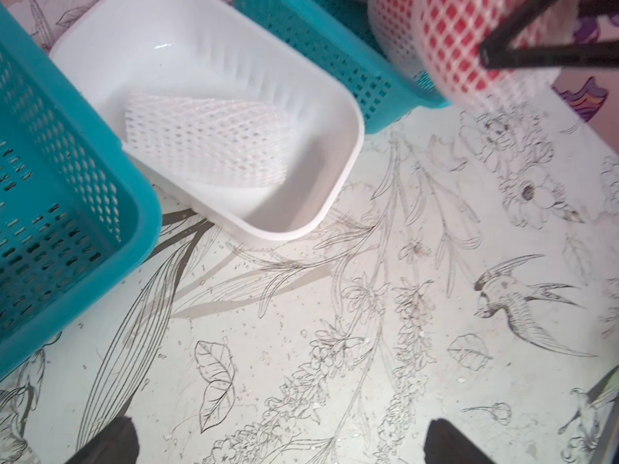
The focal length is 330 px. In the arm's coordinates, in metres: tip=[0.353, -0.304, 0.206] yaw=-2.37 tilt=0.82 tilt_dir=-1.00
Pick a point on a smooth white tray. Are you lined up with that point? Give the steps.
Smooth white tray: at (352, 132)
Going straight down, the gripper lands at: (235, 395)
Gap right in the picture ≈ 0.092 m
Gap up in the picture ≈ 0.209 m
Picture right, in the arm's axes = (cos(yaw), sin(yaw)) = (cos(-2.37), sin(-2.37)) = (-0.717, -0.697)
Picture up, in the arm's axes = (-sin(yaw), cos(yaw)) = (0.697, -0.717)
Move = gap right · picture right + gap up · picture up = 0.092 · (-0.717, -0.697) + 0.209 · (0.697, -0.717) = (0.080, -0.214) m
Target = tip + move = (0.353, -0.304) + (0.080, -0.214) = (0.433, -0.518) m
Distance to move = √(0.080² + (-0.214)²) = 0.228 m
Lined up (within 0.02 m)? 0.228 ≥ 0.02, so no
